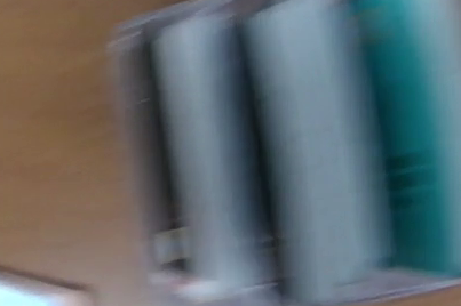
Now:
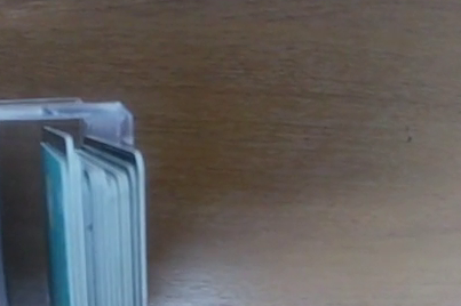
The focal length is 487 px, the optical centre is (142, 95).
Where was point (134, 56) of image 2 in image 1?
hidden
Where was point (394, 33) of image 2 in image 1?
out of view
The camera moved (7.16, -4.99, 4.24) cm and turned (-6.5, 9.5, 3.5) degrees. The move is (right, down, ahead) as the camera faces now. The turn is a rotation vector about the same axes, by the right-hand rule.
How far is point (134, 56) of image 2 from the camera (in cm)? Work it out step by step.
Match in image 1: hidden, so can't triangulate
Depth ~ 15.3 cm
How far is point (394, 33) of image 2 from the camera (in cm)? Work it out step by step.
Match in image 1: out of view, so can't triangulate
Depth ~ 14.5 cm
